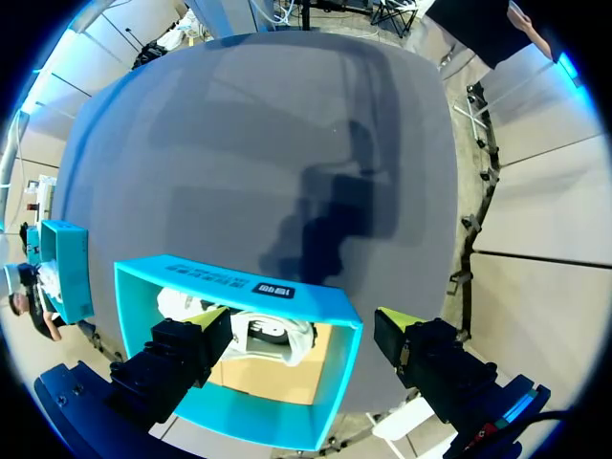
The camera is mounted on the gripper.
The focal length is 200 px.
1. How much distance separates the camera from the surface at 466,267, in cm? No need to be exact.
108 cm
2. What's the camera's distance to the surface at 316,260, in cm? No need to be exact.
34 cm
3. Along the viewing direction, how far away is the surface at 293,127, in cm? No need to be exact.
35 cm
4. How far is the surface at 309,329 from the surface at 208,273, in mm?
177 mm
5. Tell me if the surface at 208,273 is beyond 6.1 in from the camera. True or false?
true
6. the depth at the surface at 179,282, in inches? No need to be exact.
9 in
